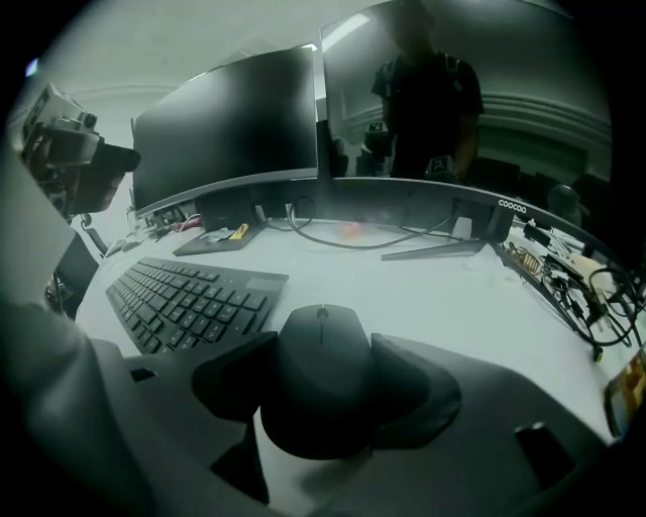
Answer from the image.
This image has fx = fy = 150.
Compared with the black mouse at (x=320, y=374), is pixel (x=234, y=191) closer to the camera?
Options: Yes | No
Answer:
No
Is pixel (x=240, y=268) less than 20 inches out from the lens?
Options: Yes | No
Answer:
Yes
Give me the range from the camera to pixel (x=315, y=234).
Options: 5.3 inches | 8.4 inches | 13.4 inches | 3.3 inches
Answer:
13.4 inches
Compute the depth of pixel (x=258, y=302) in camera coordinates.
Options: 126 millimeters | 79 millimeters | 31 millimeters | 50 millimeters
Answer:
126 millimeters
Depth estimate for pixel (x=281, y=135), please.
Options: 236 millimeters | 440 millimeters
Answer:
236 millimeters
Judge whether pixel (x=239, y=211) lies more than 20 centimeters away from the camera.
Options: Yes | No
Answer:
Yes
